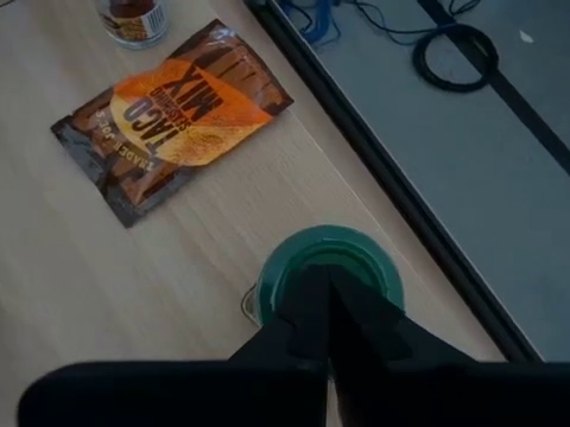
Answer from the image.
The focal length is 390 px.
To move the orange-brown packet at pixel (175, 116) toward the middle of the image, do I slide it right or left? Right
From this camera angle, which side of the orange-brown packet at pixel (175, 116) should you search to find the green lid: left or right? Right
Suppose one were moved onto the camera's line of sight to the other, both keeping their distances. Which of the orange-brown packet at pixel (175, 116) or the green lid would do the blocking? The green lid
